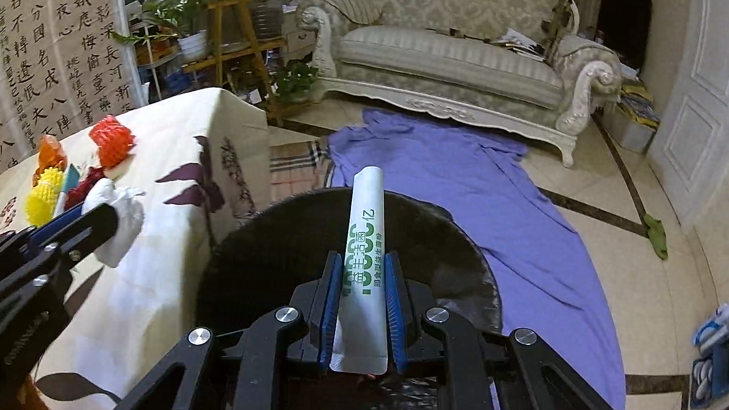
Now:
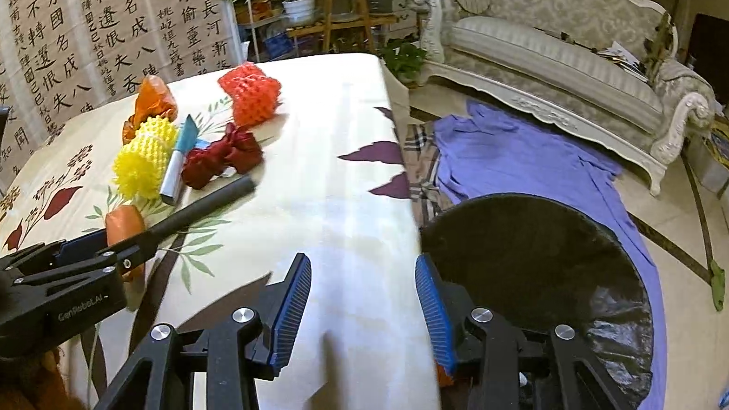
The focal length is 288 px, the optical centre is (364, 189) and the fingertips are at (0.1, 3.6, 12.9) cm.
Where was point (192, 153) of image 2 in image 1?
[70, 192]
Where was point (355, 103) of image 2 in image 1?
[182, 136]
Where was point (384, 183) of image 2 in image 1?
[176, 195]
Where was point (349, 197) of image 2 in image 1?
[152, 208]
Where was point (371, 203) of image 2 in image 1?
[163, 210]
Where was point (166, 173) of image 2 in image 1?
[56, 209]
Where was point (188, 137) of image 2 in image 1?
[70, 181]
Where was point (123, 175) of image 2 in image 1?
[32, 214]
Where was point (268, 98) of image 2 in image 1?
[119, 143]
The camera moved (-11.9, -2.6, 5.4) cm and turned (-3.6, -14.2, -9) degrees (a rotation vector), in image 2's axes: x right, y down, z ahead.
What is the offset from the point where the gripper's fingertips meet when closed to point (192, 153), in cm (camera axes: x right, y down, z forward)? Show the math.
Same point in image 1: (70, 192)
Lens distortion: too large to triangulate
Depth ≈ 19.4 cm
Right of the camera ≈ -13.4 cm
Down from the camera ≈ -2.8 cm
From the fingertips = (right, down, depth) - fingertips = (-13.4, -2.8, 19.4) - (0.1, 3.6, 12.9) = (-13.5, -6.4, 6.5) cm
Between the fingers? no
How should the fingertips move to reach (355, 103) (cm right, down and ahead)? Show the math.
Same point in image 1: (182, 136)
Lens distortion: too large to triangulate
Depth ≈ 27.4 cm
Right of the camera ≈ -0.8 cm
Down from the camera ≈ -8.5 cm
From the fingertips = (right, down, depth) - fingertips = (-0.8, -8.5, 27.4) - (0.1, 3.6, 12.9) = (-0.9, -12.1, 14.5) cm
Between the fingers? no
